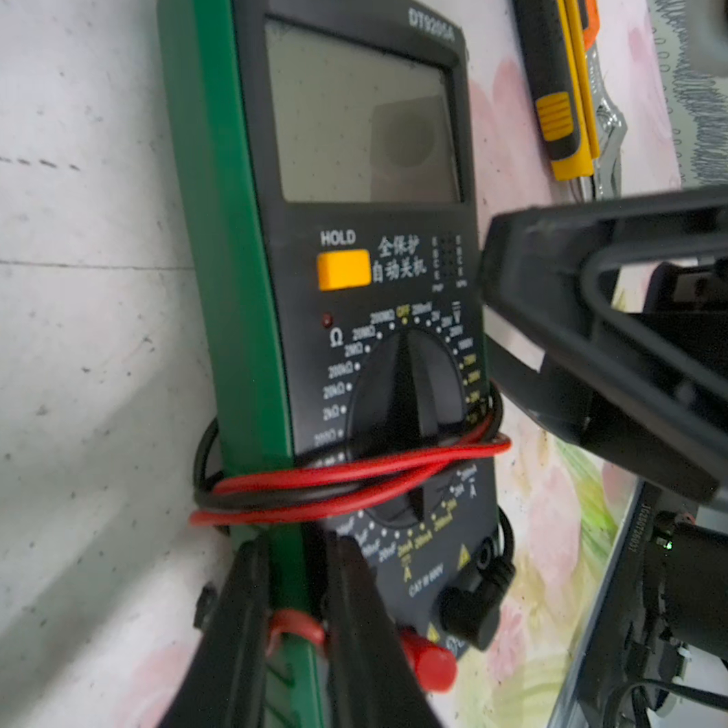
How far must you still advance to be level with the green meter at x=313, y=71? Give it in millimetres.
47 millimetres
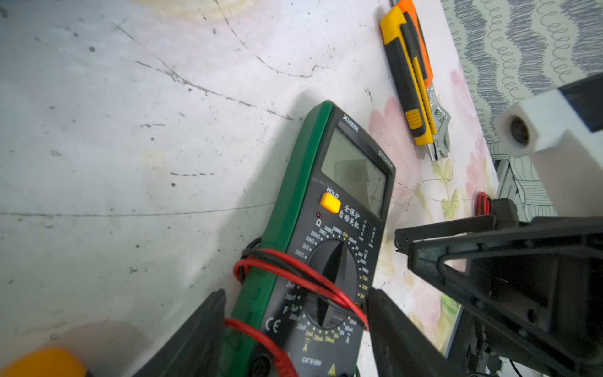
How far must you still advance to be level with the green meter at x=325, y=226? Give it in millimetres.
37 millimetres
